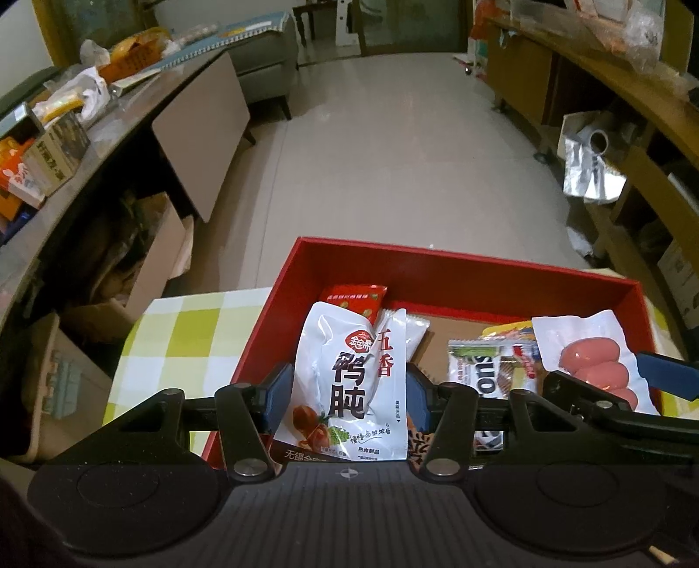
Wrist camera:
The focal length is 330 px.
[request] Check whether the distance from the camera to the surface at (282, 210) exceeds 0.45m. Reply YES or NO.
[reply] YES
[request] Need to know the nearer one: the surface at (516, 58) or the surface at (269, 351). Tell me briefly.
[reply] Should be the surface at (269, 351).
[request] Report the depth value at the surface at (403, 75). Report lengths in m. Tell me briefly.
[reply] It's about 1.329m away.
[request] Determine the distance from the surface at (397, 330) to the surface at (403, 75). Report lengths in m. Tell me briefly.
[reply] That's roughly 1.567m.
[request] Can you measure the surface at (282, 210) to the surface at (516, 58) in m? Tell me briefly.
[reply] Best guess: 0.835m.
